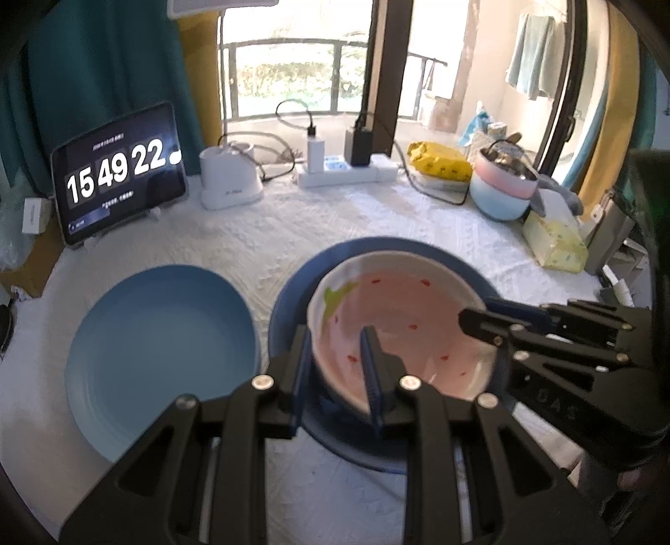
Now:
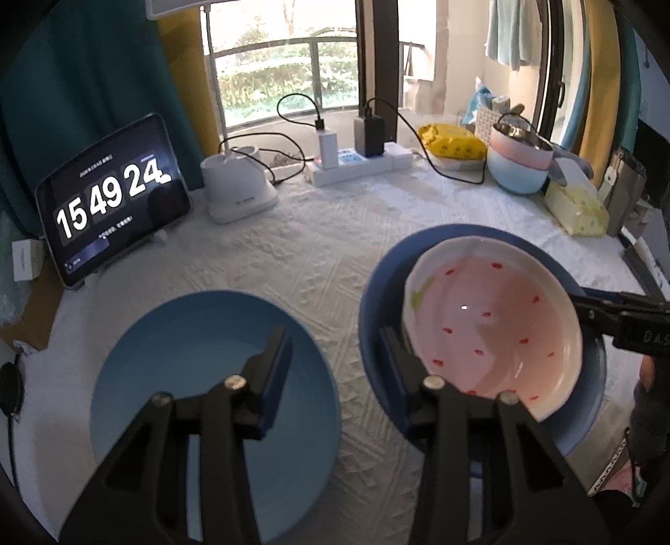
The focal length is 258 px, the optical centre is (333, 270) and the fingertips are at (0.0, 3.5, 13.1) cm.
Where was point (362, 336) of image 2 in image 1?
[273, 323]
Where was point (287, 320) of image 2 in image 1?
[238, 299]
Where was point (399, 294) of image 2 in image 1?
[312, 291]
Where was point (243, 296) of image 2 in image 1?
[210, 274]
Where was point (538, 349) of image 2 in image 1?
[454, 367]
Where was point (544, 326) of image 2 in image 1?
[463, 347]
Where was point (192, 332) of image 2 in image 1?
[164, 297]
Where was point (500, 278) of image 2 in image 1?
[428, 295]
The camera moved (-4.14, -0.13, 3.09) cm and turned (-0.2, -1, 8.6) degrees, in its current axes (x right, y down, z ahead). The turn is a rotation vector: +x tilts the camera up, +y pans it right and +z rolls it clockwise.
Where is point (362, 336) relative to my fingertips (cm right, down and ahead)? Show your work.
In image 1: (273, 323)
Lens distortion: small
With the camera's turn undone = (273, 323) rotated by (0.2, 1, -8.6) degrees = (286, 330)
Parallax in x = 286 - 362 = -76 px
Pixels from centre = 286 - 333 = -47 px
Depth = (focal length * move right - pixels from centre * move ahead) / parallax = (258 * (-4.14) - (-47) * 3.09) / (-76) = (-1068.12 - (-145.23)) / (-76) = -922.89 / (-76) = 12.1 cm
Right of the camera = (x - centre x) * depth / focal length = (362 - 333) * 12.1 / 258 = 1.4 cm
Down from the camera = (y - centre y) * depth / focal length = (336 - 270) * 12.1 / 258 = 3.1 cm
Offset = (right, down, depth) - fingertips = (1.4, 3.1, 12.1) - (0.0, 3.5, 13.1) = (1.4, -0.4, -1.0) cm
Between the fingers? yes
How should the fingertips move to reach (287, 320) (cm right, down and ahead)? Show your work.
In image 1: (238, 299)
Lens distortion: too large to triangulate
Depth ~ 17.4 cm
Right of the camera = (x - centre x) * depth / focal length = (287 - 333) * 17.4 / 258 = -3.1 cm
Down from the camera = (y - centre y) * depth / focal length = (320 - 270) * 17.4 / 258 = 3.4 cm
Offset = (right, down, depth) - fingertips = (-3.1, 3.4, 17.4) - (0.0, 3.5, 13.1) = (-3.1, -0.1, 4.3) cm
Between the fingers? no
